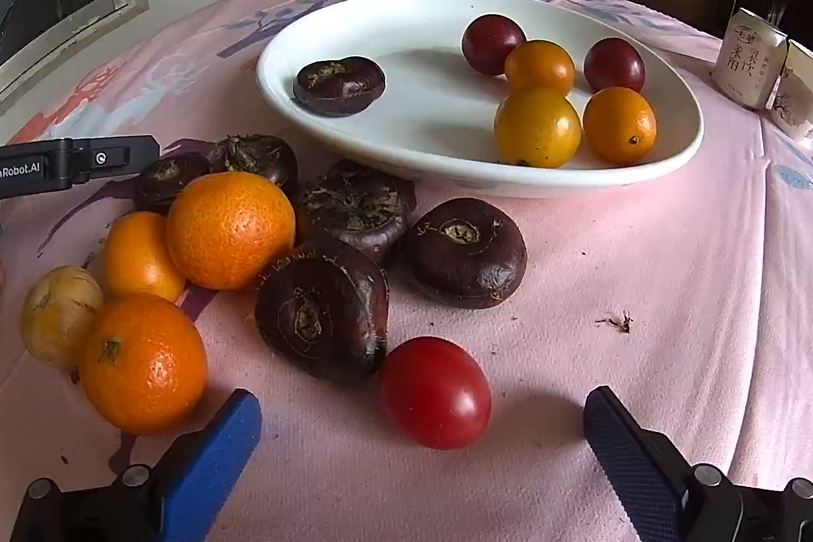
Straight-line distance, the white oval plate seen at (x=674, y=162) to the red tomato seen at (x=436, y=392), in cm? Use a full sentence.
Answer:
Taking depth into account, the white oval plate seen at (x=674, y=162) and the red tomato seen at (x=436, y=392) are 13.1 centimetres apart.
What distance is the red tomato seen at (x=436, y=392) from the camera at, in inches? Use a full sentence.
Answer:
The distance between the lens and the red tomato seen at (x=436, y=392) is 3.7 inches.
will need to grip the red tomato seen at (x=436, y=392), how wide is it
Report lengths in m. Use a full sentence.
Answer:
The estimated width of the red tomato seen at (x=436, y=392) is 0.029 metres.
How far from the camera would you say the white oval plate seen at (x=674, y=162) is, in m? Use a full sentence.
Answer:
Along the camera's viewing axis, the white oval plate seen at (x=674, y=162) is 0.135 metres out.
